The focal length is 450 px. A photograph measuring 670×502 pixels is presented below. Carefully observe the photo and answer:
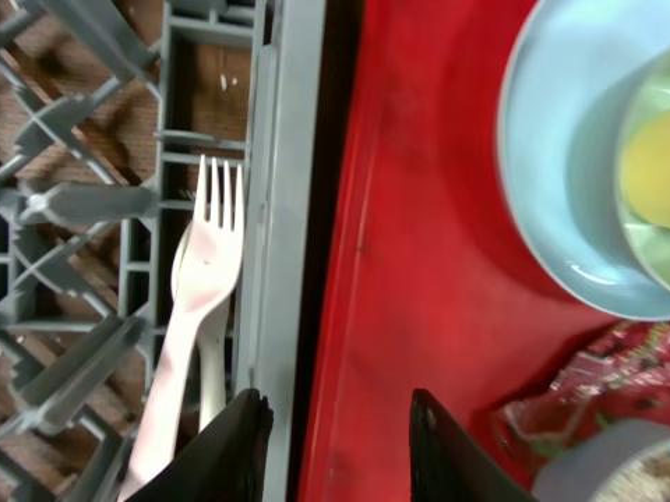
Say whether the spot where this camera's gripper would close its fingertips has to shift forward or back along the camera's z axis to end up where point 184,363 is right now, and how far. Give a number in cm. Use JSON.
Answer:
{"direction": "forward", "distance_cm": 6.4}

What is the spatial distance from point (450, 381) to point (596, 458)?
0.248 feet

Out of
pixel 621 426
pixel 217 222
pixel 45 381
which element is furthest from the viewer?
pixel 621 426

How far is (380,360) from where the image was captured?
221 millimetres

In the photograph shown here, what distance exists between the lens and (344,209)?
20.2 cm

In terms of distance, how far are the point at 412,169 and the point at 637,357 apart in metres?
0.160

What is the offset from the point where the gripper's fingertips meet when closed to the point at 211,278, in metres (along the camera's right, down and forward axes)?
(-0.046, -0.024, 0.074)

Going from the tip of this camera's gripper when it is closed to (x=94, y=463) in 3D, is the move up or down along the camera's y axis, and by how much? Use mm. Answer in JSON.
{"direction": "down", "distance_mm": 50}

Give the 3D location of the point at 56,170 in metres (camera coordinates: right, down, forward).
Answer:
(-0.114, -0.033, 0.185)

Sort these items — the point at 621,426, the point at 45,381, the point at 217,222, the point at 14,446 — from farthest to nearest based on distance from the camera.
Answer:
1. the point at 621,426
2. the point at 14,446
3. the point at 217,222
4. the point at 45,381

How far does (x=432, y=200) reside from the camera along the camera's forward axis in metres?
0.217

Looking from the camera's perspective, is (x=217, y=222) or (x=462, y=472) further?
(x=217, y=222)

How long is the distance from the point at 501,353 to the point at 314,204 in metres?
0.124

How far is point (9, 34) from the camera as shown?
6.48 inches

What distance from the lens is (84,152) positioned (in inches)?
6.98

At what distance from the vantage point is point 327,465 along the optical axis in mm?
223

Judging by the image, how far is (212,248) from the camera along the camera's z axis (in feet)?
0.561

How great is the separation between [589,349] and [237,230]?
190mm

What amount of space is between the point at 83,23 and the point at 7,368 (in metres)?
0.147

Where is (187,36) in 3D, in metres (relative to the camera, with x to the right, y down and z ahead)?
(-0.060, -0.088, 0.185)

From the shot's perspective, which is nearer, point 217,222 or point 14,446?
point 217,222

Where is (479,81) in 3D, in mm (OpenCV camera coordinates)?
(69, -81, 214)

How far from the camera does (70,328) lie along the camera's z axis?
7.32 inches

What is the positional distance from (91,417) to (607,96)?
27.8cm

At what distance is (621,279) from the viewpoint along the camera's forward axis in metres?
0.232

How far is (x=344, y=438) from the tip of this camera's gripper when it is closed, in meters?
0.141

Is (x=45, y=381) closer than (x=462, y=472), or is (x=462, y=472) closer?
(x=462, y=472)
